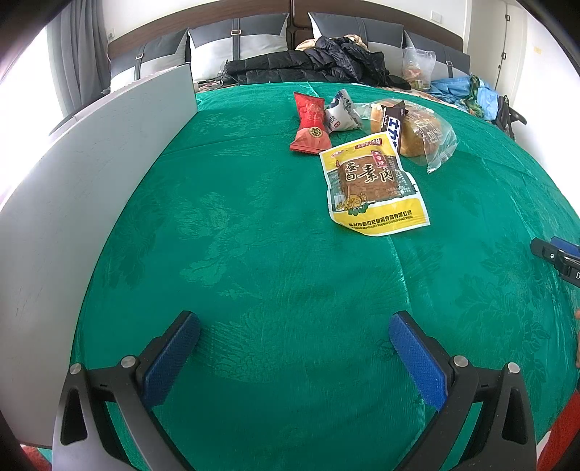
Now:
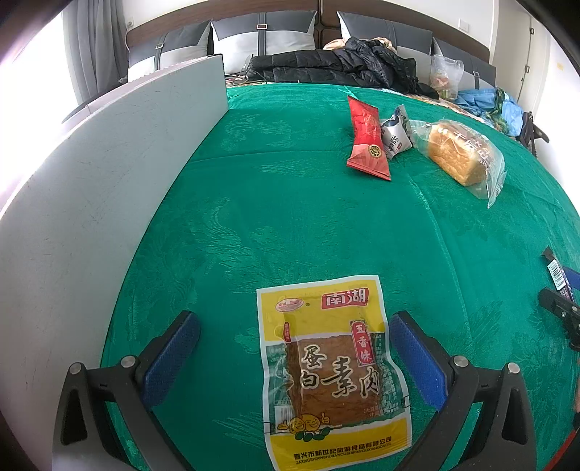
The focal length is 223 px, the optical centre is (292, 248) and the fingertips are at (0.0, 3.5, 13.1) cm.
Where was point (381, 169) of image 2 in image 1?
[323, 147]
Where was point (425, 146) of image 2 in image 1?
[368, 125]
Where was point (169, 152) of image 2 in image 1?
[143, 147]
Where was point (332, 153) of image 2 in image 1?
[278, 136]
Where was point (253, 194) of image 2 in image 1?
[206, 171]
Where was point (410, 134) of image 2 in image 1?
[355, 116]
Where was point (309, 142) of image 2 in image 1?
[260, 130]
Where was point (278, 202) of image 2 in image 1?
[224, 175]
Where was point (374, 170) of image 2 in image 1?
[316, 148]
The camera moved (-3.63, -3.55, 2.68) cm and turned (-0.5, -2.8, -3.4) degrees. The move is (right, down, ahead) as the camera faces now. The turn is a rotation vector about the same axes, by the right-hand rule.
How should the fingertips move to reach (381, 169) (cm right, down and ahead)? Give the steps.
In image 1: (323, 147)
Lens distortion: too large to triangulate
Depth by eye ≈ 17.2 cm
Right of the camera ≈ 7.6 cm
Down from the camera ≈ -6.8 cm
From the fingertips = (right, down, depth) - fingertips = (7.6, -6.8, 17.2) - (0.0, 3.5, 13.1) = (7.6, -10.3, 4.1) cm
Between the fingers? no
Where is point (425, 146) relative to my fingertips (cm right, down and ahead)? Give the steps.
In image 1: (368, 125)
Lens distortion: too large to triangulate
Depth by eye ≈ 20.2 cm
Right of the camera ≈ 15.2 cm
Down from the camera ≈ -11.6 cm
From the fingertips = (right, down, depth) - fingertips = (15.2, -11.6, 20.2) - (0.0, 3.5, 13.1) = (15.2, -15.1, 7.1) cm
Between the fingers? no
